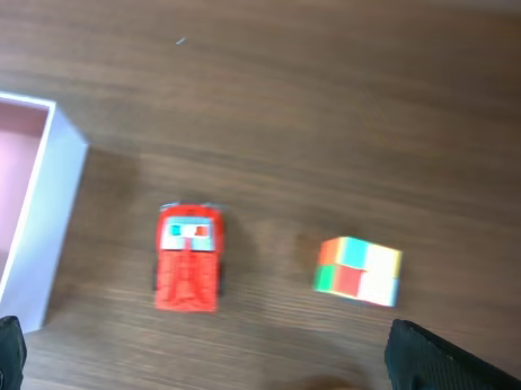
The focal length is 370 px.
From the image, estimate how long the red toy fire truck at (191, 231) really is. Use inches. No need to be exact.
4 in
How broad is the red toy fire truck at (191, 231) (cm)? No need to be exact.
5 cm
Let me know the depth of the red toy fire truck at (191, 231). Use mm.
297 mm
